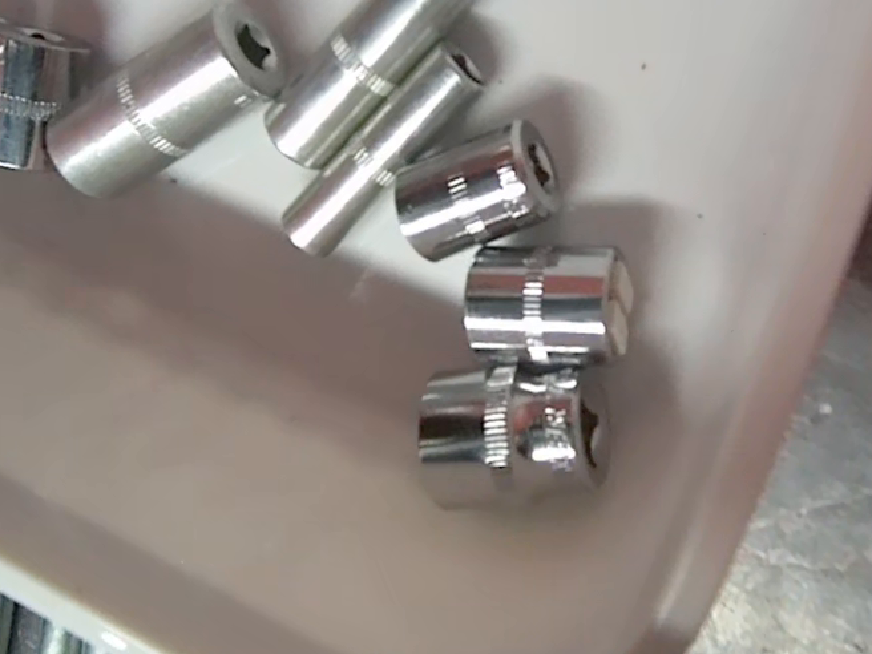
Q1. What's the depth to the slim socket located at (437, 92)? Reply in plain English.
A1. The depth of the slim socket located at (437, 92) is 164 millimetres.

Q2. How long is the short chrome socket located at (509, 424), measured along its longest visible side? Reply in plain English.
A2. Lengthwise, the short chrome socket located at (509, 424) comes in at around 34 millimetres.

